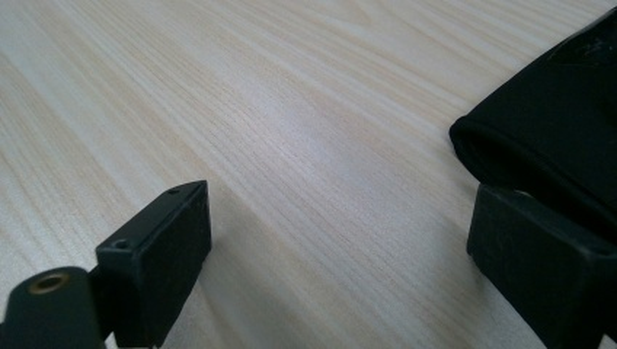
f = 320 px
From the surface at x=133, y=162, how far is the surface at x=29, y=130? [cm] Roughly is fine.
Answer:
5
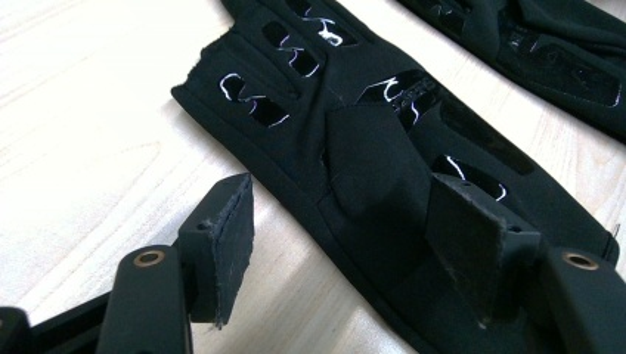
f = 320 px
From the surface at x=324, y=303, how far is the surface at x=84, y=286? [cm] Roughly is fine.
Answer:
8
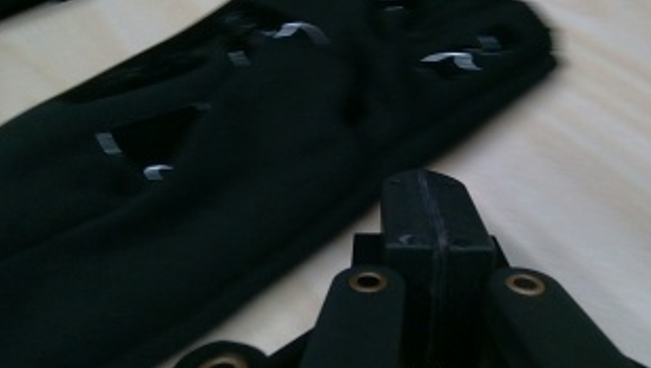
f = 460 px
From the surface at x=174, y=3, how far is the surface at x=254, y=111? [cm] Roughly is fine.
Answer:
7
